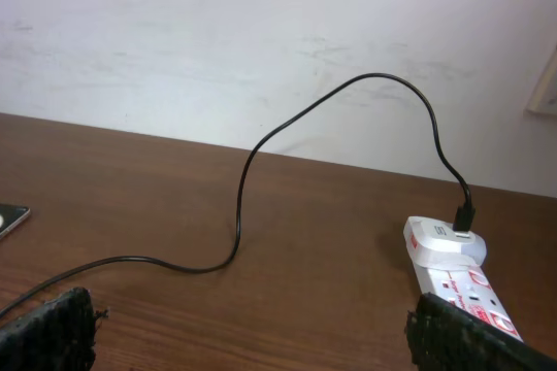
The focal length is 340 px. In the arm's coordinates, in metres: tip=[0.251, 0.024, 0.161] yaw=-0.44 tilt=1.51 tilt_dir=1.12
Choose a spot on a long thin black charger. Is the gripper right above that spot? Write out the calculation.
Long thin black charger: at (466, 210)
Where the gripper would land: below the picture
Offset right in the picture ≈ 0.219 m
Offset up in the picture ≈ 0.217 m
Picture right, in the arm's axes = (cos(yaw), sin(yaw)) = (cos(-0.44), sin(-0.44)) = (0.905, -0.426)
Picture up, in the arm's axes = (-sin(yaw), cos(yaw)) = (0.426, 0.905)
Move = offset right × picture right + offset up × picture up = 0.219 × (0.905, -0.426) + 0.217 × (0.426, 0.905) = (0.291, 0.103) m
New position = tip + move = (0.251, 0.024) + (0.291, 0.103) = (0.542, 0.127) m
Distance to move = √(0.291² + 0.103²) = 0.309 m
Lined up (within 0.02 m)? 0.309 ≥ 0.02, so no
